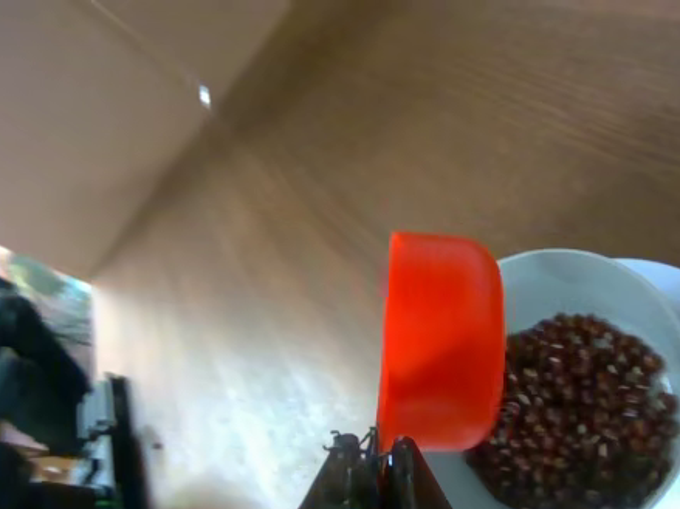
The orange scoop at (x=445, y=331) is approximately 2.5 cm in width.
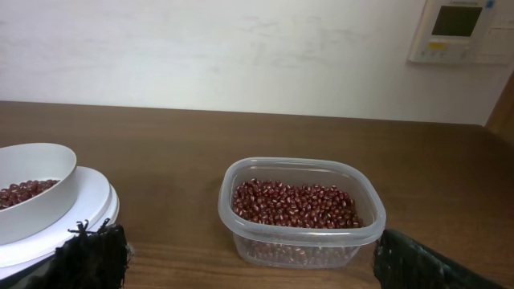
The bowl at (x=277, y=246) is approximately 15.5 cm in width.
